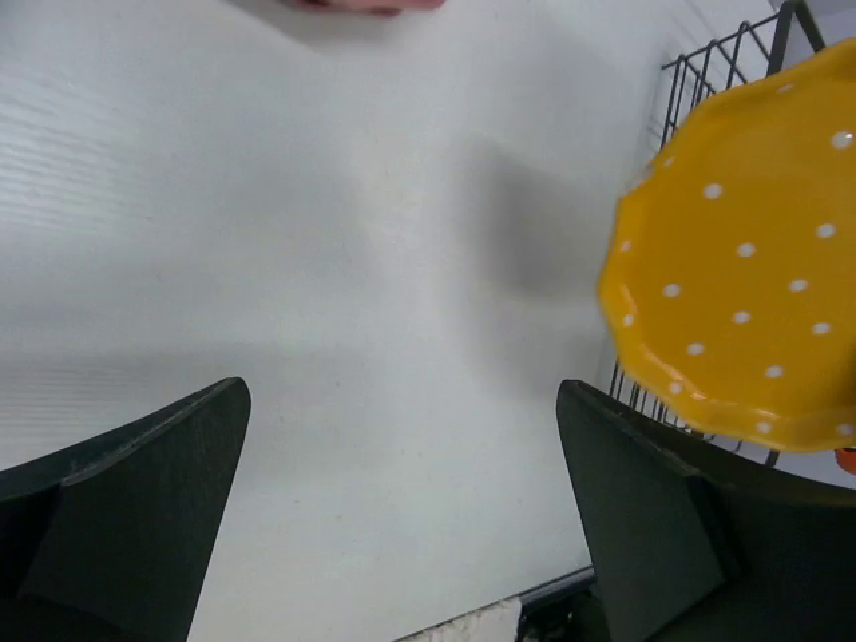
Query: how far forward must the claw go to be level with the orange-yellow polka-dot plate located at (729, 274)
a) 2.4 cm
b) 10.0 cm
c) 4.9 cm
d) 20.3 cm
Result: b
Query: The orange-yellow polka-dot plate located at (729, 274) - right of the hand or not?
a) No
b) Yes
Result: b
